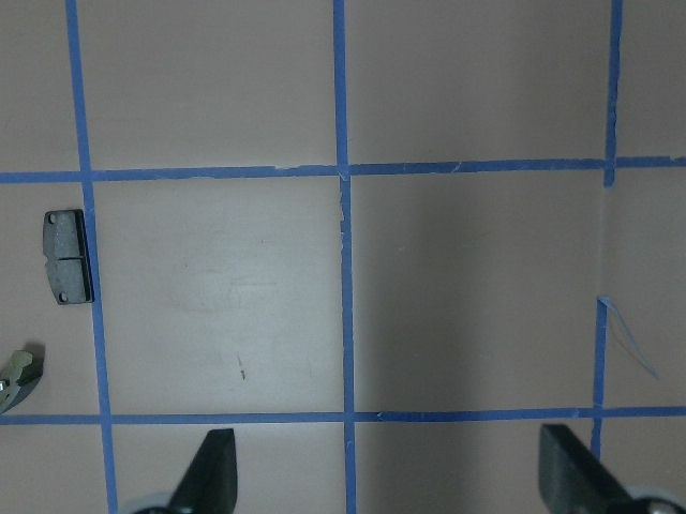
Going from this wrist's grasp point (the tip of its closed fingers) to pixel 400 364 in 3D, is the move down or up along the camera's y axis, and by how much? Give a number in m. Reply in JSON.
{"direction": "down", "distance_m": 0.044}

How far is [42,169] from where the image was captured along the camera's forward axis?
46.0cm

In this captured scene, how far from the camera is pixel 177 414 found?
1.605 ft

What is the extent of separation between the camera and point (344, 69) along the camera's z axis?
0.44 m

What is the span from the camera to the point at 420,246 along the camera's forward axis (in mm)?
463

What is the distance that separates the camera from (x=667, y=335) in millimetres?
470

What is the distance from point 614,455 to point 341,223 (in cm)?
35.2

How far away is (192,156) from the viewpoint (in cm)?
45.6

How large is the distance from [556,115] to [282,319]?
313 millimetres

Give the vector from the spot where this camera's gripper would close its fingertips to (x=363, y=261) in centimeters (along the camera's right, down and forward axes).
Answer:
(0.4, -5.5, 30.6)

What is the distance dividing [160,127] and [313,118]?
0.460ft

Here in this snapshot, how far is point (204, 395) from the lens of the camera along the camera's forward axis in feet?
1.59

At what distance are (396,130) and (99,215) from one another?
28.7 cm

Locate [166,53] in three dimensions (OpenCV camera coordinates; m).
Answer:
(-0.160, -0.185, 0.444)

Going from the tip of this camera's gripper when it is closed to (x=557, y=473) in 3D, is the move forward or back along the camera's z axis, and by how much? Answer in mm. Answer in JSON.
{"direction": "back", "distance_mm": 28}

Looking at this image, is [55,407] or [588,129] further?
[55,407]

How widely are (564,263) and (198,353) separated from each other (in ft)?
1.17

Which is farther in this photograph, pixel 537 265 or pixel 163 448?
pixel 163 448

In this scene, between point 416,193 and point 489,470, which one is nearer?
point 416,193

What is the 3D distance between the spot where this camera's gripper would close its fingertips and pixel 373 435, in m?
0.35

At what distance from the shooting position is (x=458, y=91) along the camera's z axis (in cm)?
44.4

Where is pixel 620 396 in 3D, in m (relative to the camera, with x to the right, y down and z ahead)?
(0.265, 0.133, 0.479)

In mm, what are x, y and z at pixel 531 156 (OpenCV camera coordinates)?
(168, -93, 451)

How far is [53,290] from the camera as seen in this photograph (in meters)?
0.47

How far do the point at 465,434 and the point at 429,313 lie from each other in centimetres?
12.7
